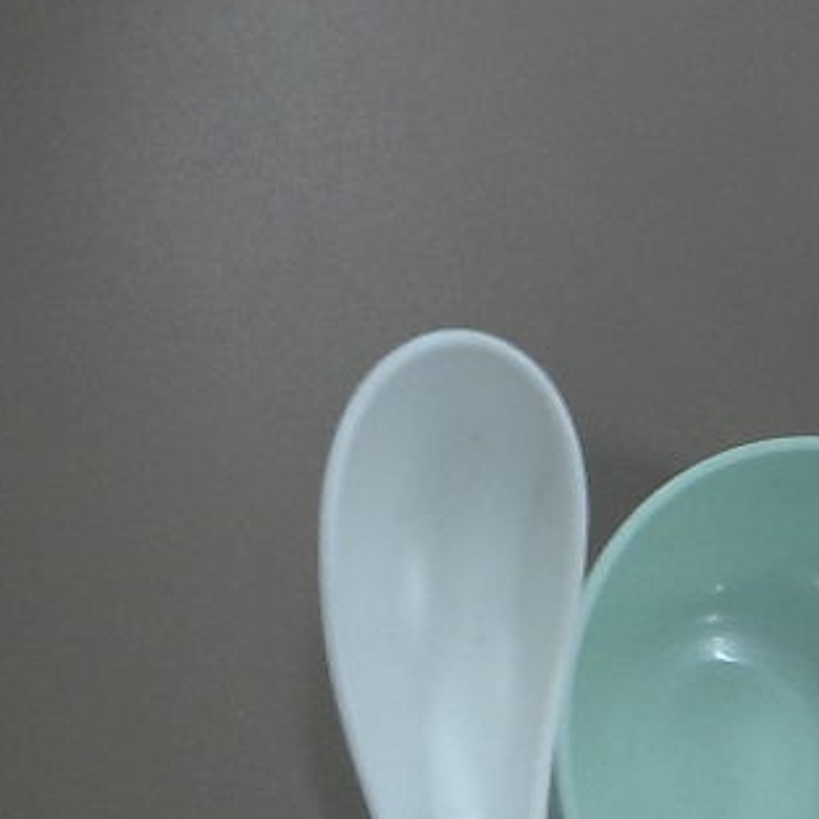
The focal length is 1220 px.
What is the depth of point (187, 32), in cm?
32.3
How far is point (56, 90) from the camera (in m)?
0.307
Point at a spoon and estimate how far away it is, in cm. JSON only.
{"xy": [458, 489], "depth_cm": 17.8}
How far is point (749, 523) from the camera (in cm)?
27.8
